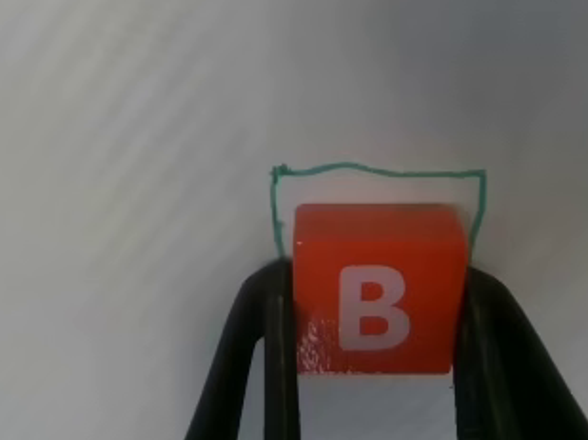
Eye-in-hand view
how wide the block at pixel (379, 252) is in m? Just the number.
0.029
